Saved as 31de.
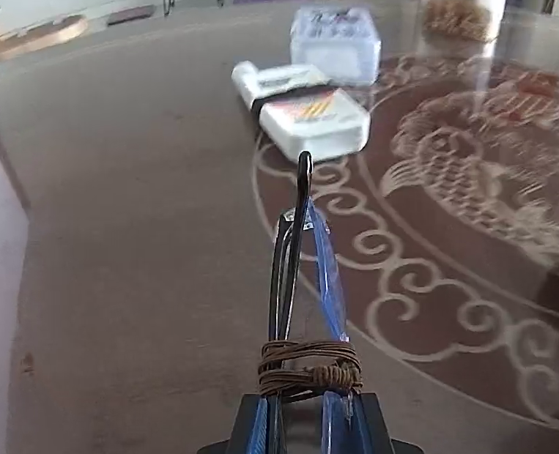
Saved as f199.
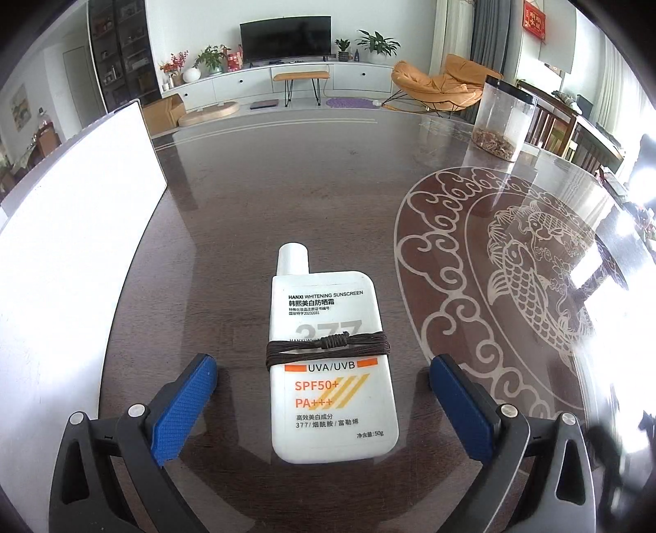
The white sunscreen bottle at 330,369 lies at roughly 0.081 m from the camera.
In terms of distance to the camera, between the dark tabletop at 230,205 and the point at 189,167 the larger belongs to the point at 189,167.
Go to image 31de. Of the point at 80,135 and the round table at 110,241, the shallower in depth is the round table at 110,241.
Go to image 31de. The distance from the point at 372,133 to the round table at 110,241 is 0.154 m.
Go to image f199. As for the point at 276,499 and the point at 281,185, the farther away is the point at 281,185.
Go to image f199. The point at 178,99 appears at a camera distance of 1.735 m.
